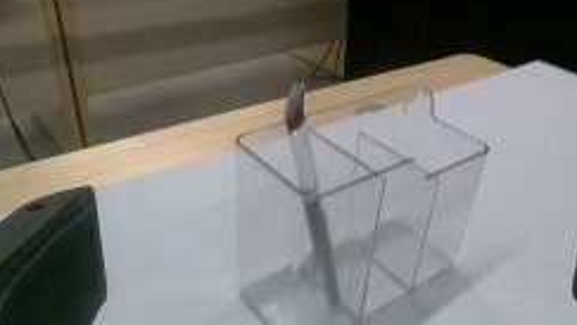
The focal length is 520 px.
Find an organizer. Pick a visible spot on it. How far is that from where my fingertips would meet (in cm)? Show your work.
Where the fingertips would meet: pixel (332, 207), depth: about 11.4 cm
Organizer: pixel (414, 198), depth: about 25.0 cm
Forward = object depth - fingertip depth = 25.0 - 11.4 = 13.6 cm
Right of the fingertips: about 5.1 cm
Down from the fingertips: about 0.5 cm
Distance = sqrt(forward^2 + right^2 + down^2) = sqrt(13.6^2 + 5.1^2 + 0.5^2) = 14.5 cm
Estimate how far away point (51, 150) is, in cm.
162.1
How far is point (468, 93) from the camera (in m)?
0.55
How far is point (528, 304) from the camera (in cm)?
29.8
